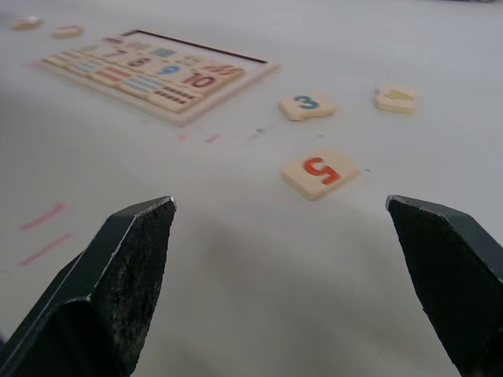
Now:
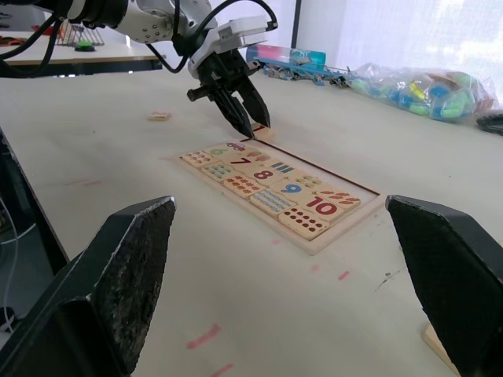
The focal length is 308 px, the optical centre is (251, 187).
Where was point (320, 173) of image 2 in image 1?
[204, 52]
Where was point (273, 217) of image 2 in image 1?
[142, 99]
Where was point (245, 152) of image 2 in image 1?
[123, 45]
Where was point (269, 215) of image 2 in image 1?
[138, 97]
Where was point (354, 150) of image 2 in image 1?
[250, 27]
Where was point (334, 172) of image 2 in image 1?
[222, 50]
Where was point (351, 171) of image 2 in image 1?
[242, 47]
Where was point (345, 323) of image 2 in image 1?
[203, 177]
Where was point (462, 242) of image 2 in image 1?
on the gripper
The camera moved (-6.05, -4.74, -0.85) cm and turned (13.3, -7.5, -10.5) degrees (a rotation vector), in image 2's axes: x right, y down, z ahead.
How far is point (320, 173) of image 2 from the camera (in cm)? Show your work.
Same point in image 1: (204, 52)
Lens distortion: small
With the camera's turn undone = (204, 52) rotated by (-13.3, 7.5, 10.5) degrees = (264, 129)
Disparity in x = 264 - 320 = -56 px
Pixels from centre = 264 - 251 = 13 px
Depth = (focal length × move right - pixels from centre × move ahead) / disparity = (308 × (-6.05) - 13 × (-0.85)) / (-56) = (-1863.4 - (-11.05)) / (-56) = -1852.35 / (-56) = 33.1 cm
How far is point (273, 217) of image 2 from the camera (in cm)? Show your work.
Same point in image 1: (142, 99)
Lens distortion: small
With the camera's turn undone = (142, 99) rotated by (-13.3, 7.5, 10.5) degrees = (199, 161)
Disparity in x = 199 - 273 = -74 px
Pixels from centre = 199 - 251 = -52 px
Depth = (focal length × move right - pixels from centre × move ahead) / disparity = (308 × (-6.05) - (-52) × (-0.85)) / (-74) = (-1863.4 - 44.2) / (-74) = -1907.6 / (-74) = 25.8 cm
